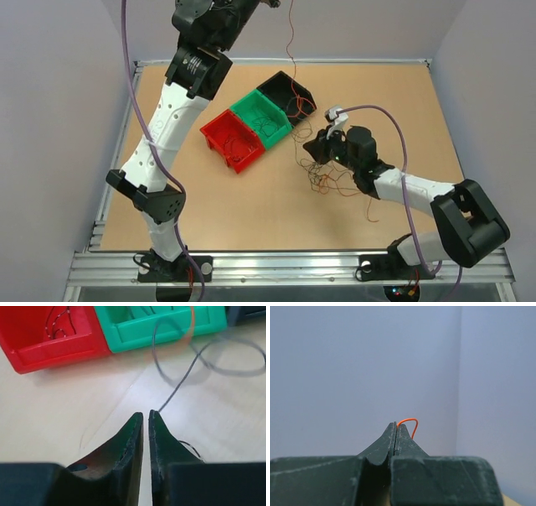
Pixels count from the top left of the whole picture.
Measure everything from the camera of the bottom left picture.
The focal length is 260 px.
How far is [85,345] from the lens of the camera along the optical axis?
279 mm

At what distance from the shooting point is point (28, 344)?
0.32 metres

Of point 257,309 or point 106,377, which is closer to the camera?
point 257,309

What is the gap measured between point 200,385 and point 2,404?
0.815 feet

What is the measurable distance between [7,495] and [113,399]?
257 millimetres

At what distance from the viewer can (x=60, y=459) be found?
293mm

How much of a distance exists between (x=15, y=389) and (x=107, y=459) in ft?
0.99

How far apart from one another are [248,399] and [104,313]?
0.16 meters

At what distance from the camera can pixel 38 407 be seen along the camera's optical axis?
32.5 cm

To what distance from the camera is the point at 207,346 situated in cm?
26.7

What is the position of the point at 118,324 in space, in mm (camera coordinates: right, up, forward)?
(-15, 82, 261)

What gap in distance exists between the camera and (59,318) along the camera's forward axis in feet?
1.15

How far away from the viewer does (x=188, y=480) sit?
33mm

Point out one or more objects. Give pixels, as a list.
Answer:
- dark cable [172,394]

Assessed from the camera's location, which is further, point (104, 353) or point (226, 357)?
point (104, 353)

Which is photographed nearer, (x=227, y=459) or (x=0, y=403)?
(x=227, y=459)

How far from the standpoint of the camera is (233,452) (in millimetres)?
231

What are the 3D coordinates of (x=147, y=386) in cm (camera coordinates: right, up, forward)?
(1.6, 2.1, 27.9)
